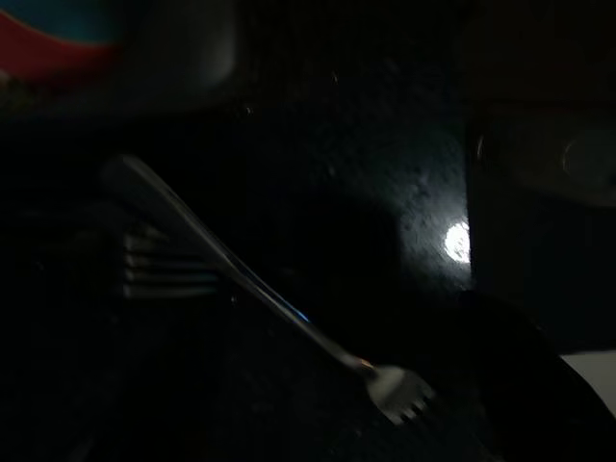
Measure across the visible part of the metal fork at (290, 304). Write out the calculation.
Real size ≈ 16.2 cm
Opposite edges: (113, 159), (421, 411)
Size in the image = sqrt((421 - 113)^2 + (411 - 159)^2) = 398 px
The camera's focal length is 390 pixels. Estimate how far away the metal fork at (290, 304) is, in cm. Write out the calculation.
Depth = focal length * real size / size in the image = 390 * 16.2 / 398 = 15.9 cm
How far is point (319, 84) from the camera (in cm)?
14.0
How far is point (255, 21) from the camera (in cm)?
13.5
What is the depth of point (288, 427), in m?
0.176
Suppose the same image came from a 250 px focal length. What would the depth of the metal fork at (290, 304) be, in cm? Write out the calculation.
Depth = focal length * real size / size in the image = 250 * 16.2 / 398 = 10.2 cm
